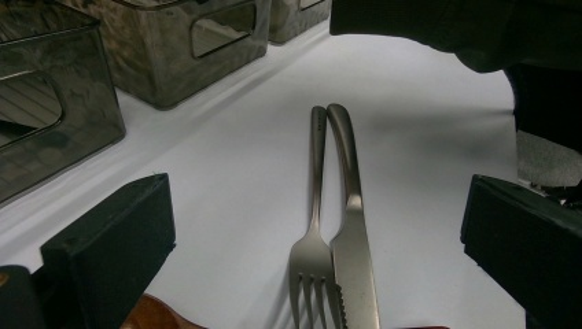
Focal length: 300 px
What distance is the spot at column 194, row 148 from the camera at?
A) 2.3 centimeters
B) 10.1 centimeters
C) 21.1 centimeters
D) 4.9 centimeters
C
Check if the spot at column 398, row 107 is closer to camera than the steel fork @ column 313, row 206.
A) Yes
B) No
B
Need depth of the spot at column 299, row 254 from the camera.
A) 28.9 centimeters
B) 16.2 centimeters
B
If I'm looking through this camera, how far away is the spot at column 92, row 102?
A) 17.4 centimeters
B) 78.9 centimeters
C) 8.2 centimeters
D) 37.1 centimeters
A
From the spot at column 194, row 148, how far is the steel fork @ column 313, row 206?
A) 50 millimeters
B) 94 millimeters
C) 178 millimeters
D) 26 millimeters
B
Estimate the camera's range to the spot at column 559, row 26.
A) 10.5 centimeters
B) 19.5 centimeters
B
